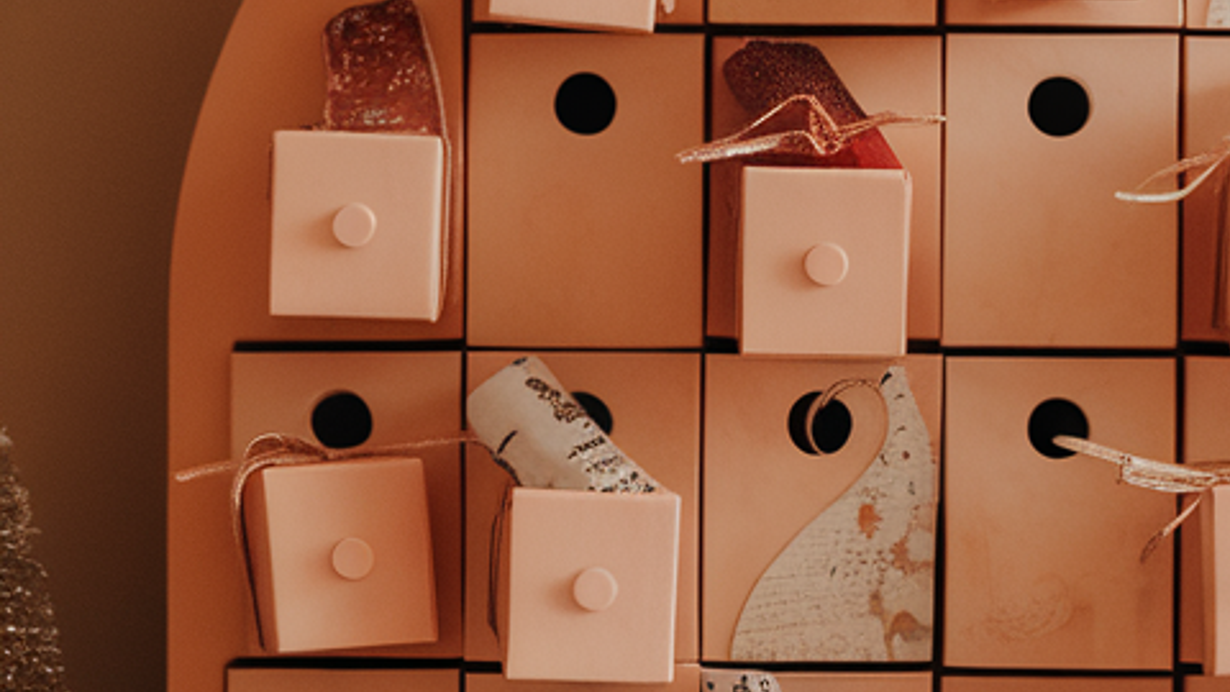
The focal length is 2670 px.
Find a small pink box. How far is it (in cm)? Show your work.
Location: (590, 588)
Endpoints: (580, 493), (595, 680)
Size in pixels = √((595 - 580)² + (680 - 493)²) = 188 px
Real size ≈ 4.0 cm
Depth = focal length × real size / size in pixels = 2670 × 4.0 / 188 = 56.8 cm
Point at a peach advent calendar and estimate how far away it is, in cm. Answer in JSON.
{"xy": [939, 503], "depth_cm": 61.3}
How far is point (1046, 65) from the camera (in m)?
0.61
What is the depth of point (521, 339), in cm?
60.5
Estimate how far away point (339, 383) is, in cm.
60.7
